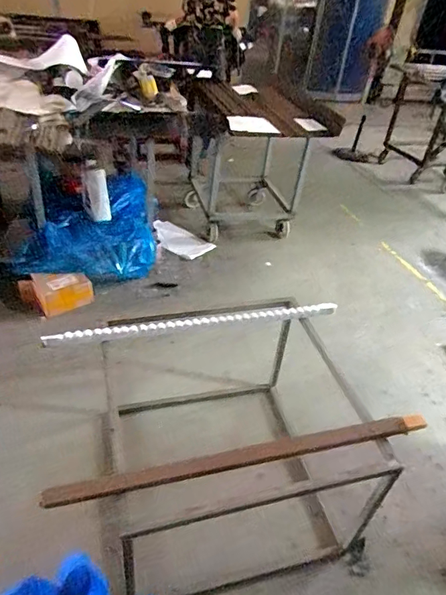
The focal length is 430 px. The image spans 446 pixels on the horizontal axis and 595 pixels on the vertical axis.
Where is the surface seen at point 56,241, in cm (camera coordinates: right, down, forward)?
(-79.1, -26.6, 204.7)

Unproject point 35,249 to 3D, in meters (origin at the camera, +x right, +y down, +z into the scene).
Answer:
(-0.870, -0.223, 2.003)

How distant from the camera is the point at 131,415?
158.9 cm

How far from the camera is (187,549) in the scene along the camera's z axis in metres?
1.239

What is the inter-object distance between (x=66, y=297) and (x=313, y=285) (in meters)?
1.260

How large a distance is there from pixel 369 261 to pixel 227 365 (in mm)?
1224

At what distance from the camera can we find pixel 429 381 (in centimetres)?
188.1

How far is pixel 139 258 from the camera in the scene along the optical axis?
211.2cm

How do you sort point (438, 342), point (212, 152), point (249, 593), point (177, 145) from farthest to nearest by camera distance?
point (177, 145) > point (212, 152) > point (438, 342) > point (249, 593)

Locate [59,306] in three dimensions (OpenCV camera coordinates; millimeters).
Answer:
(-744, 41, 1957)

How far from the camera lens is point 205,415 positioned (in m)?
1.633

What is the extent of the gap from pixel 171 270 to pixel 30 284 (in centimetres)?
75.3

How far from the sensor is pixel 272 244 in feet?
8.436

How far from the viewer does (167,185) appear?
286.5 centimetres

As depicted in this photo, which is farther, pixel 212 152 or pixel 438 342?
pixel 212 152

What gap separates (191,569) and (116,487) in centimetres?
49.8

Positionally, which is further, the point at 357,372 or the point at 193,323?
the point at 357,372

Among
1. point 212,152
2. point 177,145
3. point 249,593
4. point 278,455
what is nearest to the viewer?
point 278,455

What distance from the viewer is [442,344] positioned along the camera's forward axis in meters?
2.044

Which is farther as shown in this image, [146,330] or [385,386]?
[385,386]

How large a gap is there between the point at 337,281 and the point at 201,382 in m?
1.058

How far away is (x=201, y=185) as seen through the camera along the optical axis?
8.978ft

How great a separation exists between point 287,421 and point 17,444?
0.980 m
